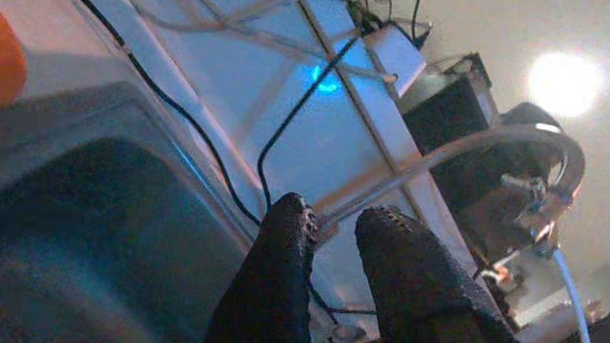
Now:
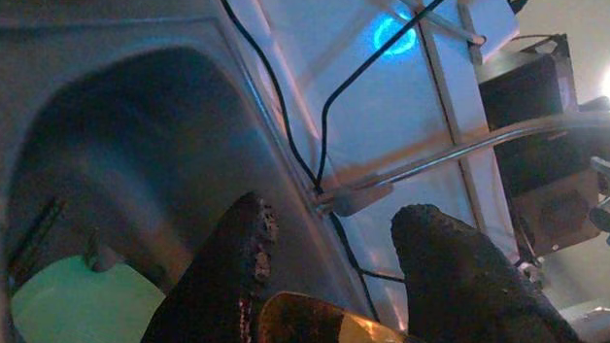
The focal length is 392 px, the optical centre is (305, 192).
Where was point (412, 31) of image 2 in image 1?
[331, 76]
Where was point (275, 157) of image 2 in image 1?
[220, 219]
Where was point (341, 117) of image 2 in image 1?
[281, 166]
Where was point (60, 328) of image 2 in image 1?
out of view
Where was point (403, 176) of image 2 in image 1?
[349, 213]
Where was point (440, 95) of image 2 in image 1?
[370, 130]
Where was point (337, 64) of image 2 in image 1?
[267, 118]
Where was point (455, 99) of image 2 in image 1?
[384, 132]
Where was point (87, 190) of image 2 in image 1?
[28, 290]
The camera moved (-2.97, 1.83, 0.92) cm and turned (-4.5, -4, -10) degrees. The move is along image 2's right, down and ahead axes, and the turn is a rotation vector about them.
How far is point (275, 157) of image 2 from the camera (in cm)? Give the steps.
In image 1: (220, 219)
Lens distortion: small
With the camera's turn undone = (220, 219) rotated by (4.5, 4, 10) degrees = (248, 176)
Parallax in x = 248 - 275 = -27 px
Pixels from centre = 248 - 305 = -57 px
Depth = (focal length × move right - pixels from centre × move ahead) / parallax = (392 × (-2.97) - (-57) × 0.92) / (-27) = (-1164.24 - (-52.44)) / (-27) = -1111.8 / (-27) = 41.2 cm
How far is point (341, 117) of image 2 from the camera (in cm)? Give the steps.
In image 1: (281, 166)
Lens distortion: small
With the camera's turn undone = (281, 166) rotated by (4.5, 4, 10) degrees = (316, 134)
Parallax in x = 316 - 341 = -25 px
Pixels from centre = 316 - 305 = 11 px
Depth = (focal length × move right - pixels from centre × move ahead) / parallax = (392 × (-2.97) - 11 × 0.92) / (-25) = (-1164.24 - 10.12) / (-25) = -1174.36 / (-25) = 47.0 cm
